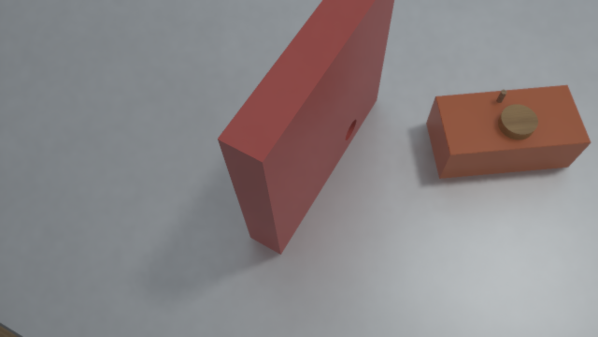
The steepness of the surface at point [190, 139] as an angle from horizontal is 0°.
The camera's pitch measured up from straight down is 28°.
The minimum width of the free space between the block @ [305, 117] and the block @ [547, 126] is 49 mm.
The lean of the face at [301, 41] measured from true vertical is 90°.
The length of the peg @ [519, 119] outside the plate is 8 mm.
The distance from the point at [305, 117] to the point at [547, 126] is 218 mm.
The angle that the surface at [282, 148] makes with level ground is 90°.
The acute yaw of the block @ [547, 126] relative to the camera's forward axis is 89°.
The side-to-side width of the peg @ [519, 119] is 28 mm.
